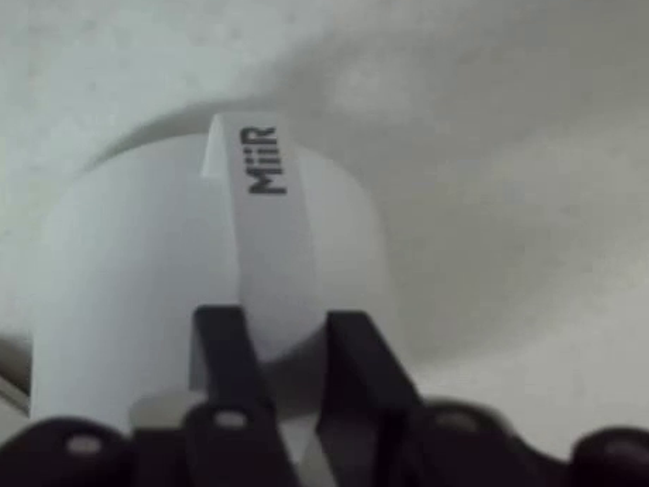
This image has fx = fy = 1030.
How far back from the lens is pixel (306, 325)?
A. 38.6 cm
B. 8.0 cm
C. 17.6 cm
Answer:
C
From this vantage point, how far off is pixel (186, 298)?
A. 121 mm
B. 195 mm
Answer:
B
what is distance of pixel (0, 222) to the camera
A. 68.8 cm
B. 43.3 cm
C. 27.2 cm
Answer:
C
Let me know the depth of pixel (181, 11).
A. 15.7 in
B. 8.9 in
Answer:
B
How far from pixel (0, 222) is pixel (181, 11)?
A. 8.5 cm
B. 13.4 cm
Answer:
A
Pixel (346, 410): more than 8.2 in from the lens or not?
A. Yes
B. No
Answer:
B
